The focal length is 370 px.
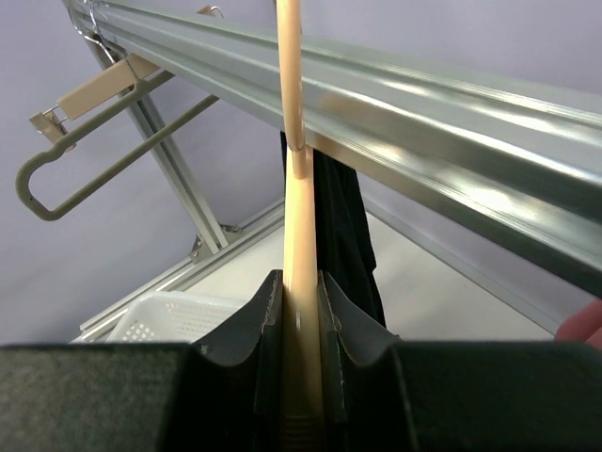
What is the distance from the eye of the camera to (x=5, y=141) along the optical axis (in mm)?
495

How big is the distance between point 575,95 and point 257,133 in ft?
2.27

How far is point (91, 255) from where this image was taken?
2.140 ft

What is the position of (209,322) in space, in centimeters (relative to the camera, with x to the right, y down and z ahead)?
(-15.7, 15.2, 60.3)

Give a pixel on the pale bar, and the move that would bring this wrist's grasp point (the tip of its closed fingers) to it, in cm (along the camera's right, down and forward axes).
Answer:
(301,282), offset (0.1, -0.2, -3.0)

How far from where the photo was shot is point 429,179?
0.343 feet

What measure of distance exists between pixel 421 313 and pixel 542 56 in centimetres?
39.6

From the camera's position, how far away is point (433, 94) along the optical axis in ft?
0.33

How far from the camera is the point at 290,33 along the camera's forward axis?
10.7 centimetres

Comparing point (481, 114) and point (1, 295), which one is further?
point (1, 295)

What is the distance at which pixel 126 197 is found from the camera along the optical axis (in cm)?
62.8

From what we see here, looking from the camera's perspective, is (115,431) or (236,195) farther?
(236,195)

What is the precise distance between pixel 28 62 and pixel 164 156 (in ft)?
0.66

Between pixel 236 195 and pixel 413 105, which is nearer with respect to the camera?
pixel 413 105

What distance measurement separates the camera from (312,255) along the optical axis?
126mm

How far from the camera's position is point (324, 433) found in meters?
0.09

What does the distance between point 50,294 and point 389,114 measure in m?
0.74

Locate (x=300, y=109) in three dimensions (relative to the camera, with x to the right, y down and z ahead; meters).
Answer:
(-0.001, -0.040, 0.121)
